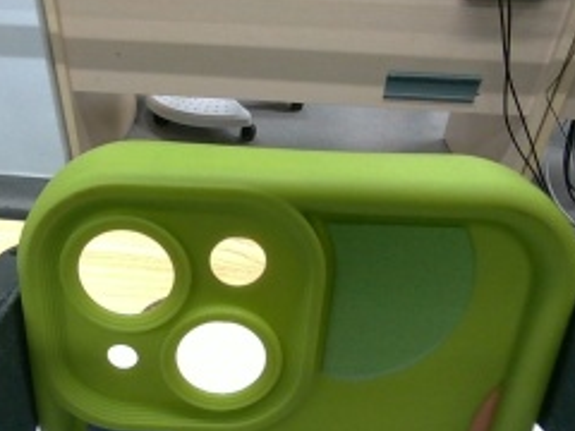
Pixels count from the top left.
pixel <10, 8> range from camera: 1.150 m
camera-to-lime-green silicone phone case at <324, 348> distance: 0.079 m
closest to lens, pixel <420, 168> or pixel <530, 140>: pixel <420, 168>
dist the lime-green silicone phone case at <324, 348> to pixel <530, 140>: 1.405 m
pixel <322, 197> depth value: 0.068 m
range to pixel <185, 120>: 1.776 m
